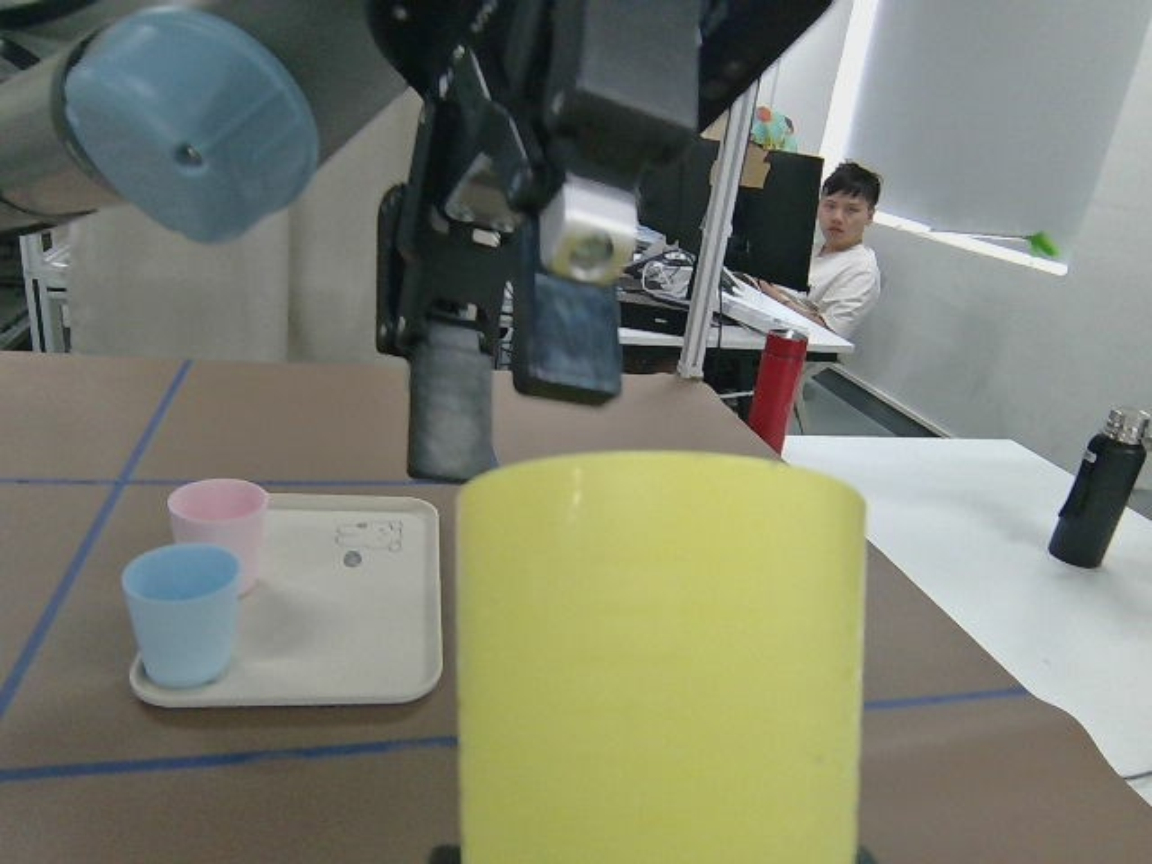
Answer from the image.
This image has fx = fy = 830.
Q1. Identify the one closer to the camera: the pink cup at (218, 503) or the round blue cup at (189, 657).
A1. The round blue cup.

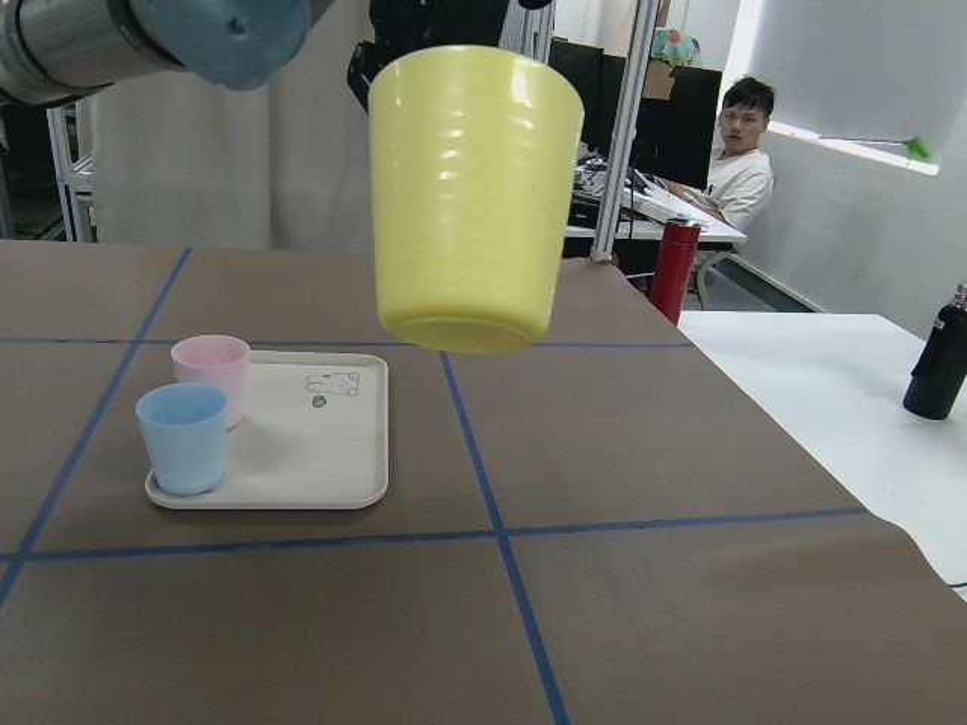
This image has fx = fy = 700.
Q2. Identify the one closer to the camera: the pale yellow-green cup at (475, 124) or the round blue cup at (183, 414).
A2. The pale yellow-green cup.

